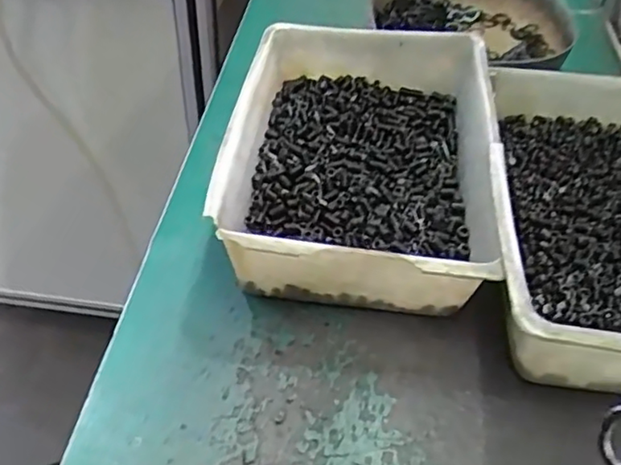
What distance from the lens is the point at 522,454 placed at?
26.5cm

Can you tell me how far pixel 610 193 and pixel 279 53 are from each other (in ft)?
0.709

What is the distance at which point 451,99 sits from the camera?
0.401m

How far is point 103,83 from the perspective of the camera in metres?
0.773

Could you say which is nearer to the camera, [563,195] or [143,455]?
[143,455]

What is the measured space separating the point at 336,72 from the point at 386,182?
9.5 cm

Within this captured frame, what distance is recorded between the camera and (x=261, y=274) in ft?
0.975

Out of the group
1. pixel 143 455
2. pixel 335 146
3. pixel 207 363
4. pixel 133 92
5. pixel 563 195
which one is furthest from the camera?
pixel 133 92

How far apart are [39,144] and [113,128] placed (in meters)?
0.098

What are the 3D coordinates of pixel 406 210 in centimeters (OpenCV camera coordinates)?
(5.1, -1.1, 33.6)

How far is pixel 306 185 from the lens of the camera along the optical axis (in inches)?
13.36

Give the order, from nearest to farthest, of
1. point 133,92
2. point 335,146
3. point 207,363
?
point 207,363, point 335,146, point 133,92

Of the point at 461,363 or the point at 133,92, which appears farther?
the point at 133,92

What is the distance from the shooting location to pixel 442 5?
0.507 metres

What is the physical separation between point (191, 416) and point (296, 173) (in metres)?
0.139

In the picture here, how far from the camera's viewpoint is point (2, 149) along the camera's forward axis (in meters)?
0.844

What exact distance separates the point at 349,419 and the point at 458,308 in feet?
0.252

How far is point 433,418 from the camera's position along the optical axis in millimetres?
276

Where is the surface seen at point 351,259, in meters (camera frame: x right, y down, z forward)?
(0.018, 0.012, 0.281)

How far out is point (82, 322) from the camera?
3.658 feet

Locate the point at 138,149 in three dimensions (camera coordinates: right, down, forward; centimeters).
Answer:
(-22.2, -10.7, 82.3)

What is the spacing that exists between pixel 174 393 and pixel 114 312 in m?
0.807

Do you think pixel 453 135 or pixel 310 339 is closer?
pixel 310 339
